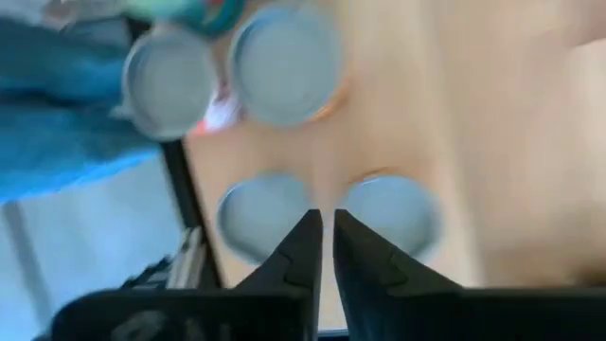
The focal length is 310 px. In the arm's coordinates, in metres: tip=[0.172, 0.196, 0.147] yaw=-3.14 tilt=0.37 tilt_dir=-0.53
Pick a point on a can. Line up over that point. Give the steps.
Can: pixel (285, 62)
Where the gripper would land: (371, 169)
Offset right in the picture ≈ -0.043 m
Offset up in the picture ≈ 0.066 m
Picture right, in the arm's axes = (cos(yaw), sin(yaw)) = (cos(-3.14), sin(-3.14)) = (-1.000, -0.002)
Picture up, in the arm's axes = (-sin(yaw), cos(yaw)) = (0.002, -1.000)
Move = offset right × picture right + offset up × picture up = -0.043 × (-1.000, -0.002) + 0.066 × (0.002, -1.000) = (0.043, -0.066) m
Target = tip + move = (0.172, 0.196) + (0.043, -0.066) = (0.215, 0.130) m
Distance to move = √(0.043² + (-0.066)²) = 0.079 m
Already lined up (within 0.02 m)? 0.079 ≥ 0.02, so no
